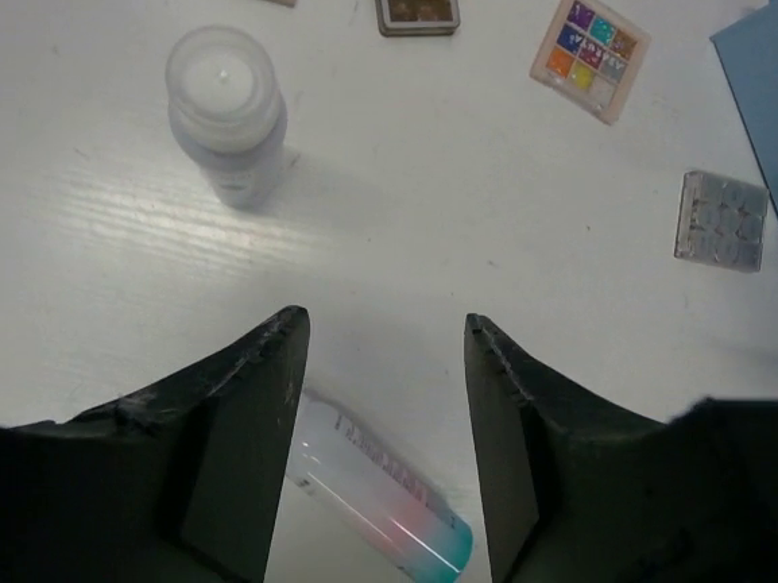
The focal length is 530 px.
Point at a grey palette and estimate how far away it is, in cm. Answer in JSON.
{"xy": [723, 211], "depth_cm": 39.0}
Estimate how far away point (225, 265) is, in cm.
30.9
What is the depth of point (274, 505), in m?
0.12
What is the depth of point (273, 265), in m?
0.32
